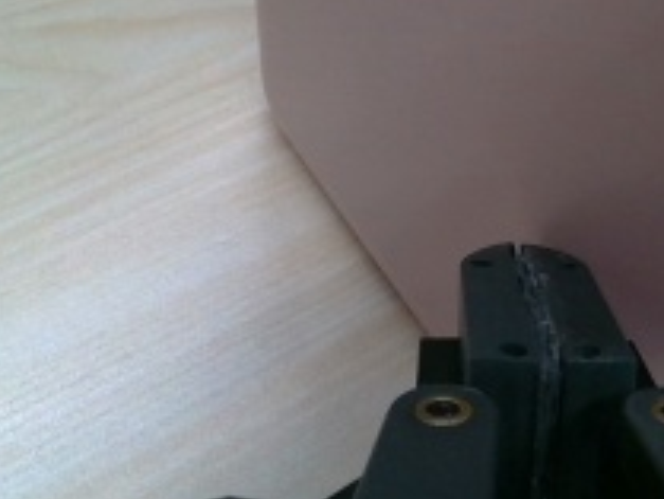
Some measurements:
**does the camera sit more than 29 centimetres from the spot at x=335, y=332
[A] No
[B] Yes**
[A]

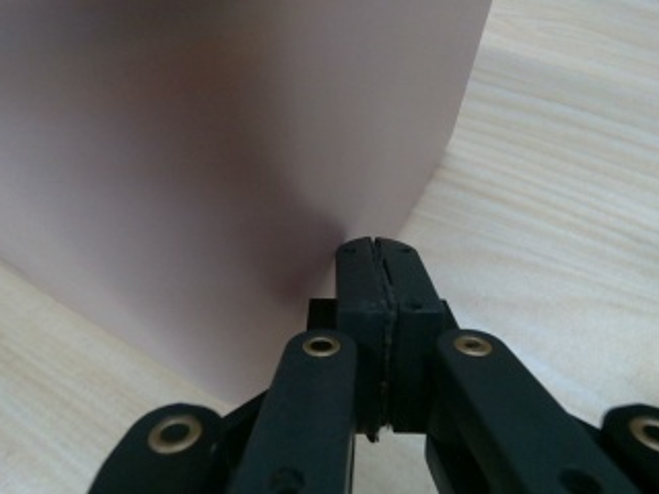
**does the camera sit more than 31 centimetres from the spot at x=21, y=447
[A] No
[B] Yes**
[A]

